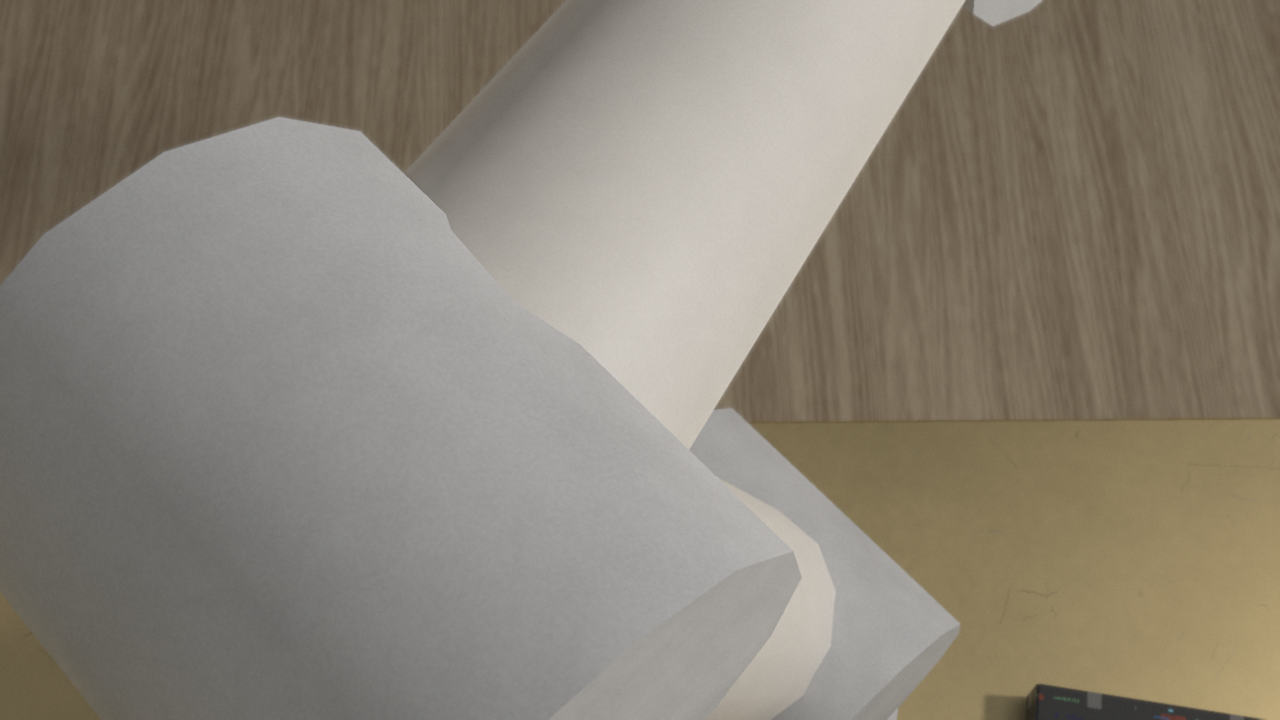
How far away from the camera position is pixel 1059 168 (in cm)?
161.2

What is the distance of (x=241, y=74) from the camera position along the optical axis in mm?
1648

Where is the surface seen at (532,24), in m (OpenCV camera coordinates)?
(-0.111, -0.346, 1.684)

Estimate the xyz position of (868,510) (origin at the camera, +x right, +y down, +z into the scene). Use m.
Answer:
(0.099, 0.065, 0.705)

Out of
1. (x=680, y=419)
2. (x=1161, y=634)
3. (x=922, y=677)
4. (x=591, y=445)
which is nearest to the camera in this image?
(x=591, y=445)

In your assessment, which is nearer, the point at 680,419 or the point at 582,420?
the point at 582,420

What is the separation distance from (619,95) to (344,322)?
0.290 ft

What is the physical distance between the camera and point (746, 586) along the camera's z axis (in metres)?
0.249

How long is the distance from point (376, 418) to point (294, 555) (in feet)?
0.075

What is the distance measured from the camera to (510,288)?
0.272m

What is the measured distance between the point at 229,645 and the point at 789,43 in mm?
174

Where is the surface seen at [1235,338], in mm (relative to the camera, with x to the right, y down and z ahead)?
(557, -20, 1526)

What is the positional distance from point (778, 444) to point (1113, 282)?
0.927 metres

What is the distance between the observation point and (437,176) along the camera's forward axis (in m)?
0.297

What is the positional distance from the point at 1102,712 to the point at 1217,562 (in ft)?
0.319

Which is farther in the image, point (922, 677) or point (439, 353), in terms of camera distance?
point (922, 677)

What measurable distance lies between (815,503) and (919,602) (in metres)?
0.048

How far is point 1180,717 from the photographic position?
2.116 feet

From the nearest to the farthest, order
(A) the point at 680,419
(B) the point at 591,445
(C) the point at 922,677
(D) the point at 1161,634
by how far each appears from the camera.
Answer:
(B) the point at 591,445
(A) the point at 680,419
(C) the point at 922,677
(D) the point at 1161,634

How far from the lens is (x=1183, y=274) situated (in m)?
1.558

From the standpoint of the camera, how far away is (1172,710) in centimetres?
64.6

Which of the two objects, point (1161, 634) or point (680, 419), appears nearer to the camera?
point (680, 419)

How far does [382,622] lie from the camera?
0.222 m
